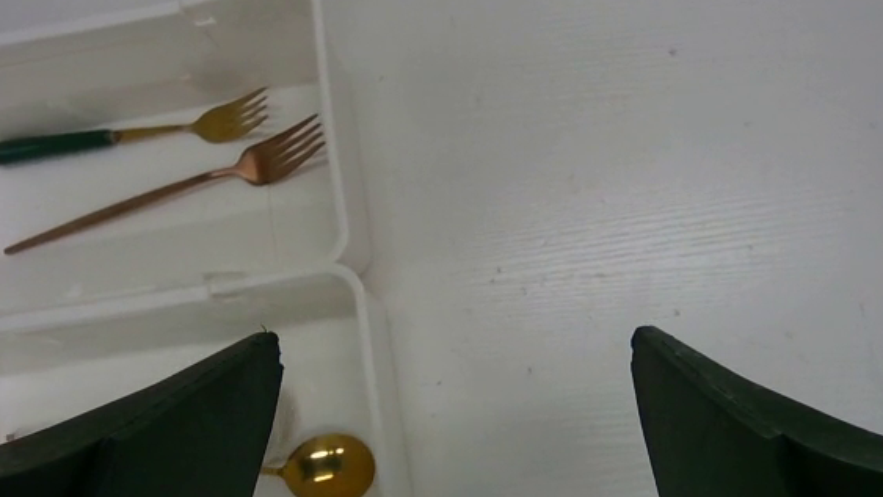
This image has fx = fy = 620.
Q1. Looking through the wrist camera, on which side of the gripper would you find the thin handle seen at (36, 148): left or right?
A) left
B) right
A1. A)

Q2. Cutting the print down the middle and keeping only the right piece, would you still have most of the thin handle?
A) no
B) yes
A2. A)

